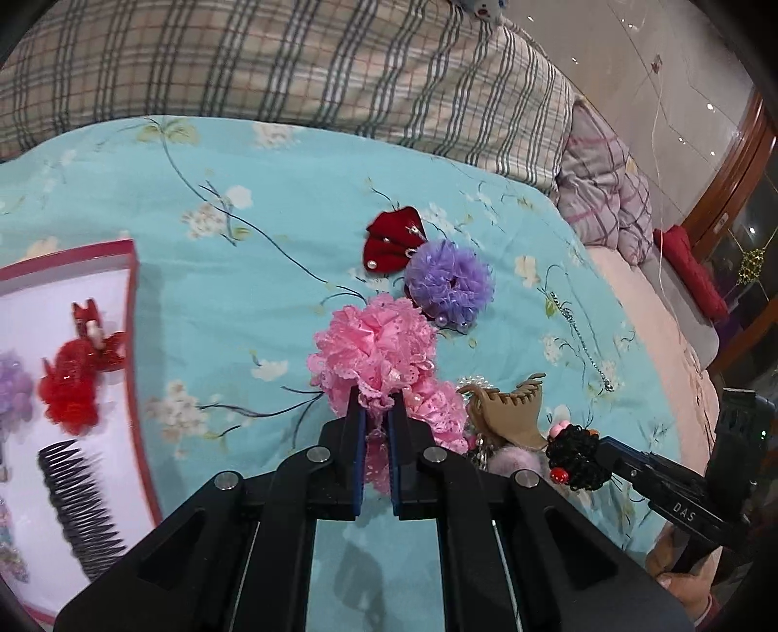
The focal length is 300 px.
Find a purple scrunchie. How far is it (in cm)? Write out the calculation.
Position in the image: (447, 279)
Edge pixels: (413, 254), (482, 309)
Span in the image = √((482 − 413)² + (309 − 254)²) = 88 px
Actual span ≈ 7.7 cm
Distance = focal length × actual span / span in the image = 300 × 7.7 / 88 = 26.2 cm
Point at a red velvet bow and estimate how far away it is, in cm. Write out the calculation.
Position in the image: (395, 236)
Edge pixels: (363, 248), (425, 233)
Span in the image = √((425 − 363)² + (248 − 233)²) = 64 px
Actual span ≈ 6.4 cm
Distance = focal length × actual span / span in the image = 300 × 6.4 / 64 = 30.0 cm
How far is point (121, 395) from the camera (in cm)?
14.7
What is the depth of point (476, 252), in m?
0.334
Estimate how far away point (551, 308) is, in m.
0.340
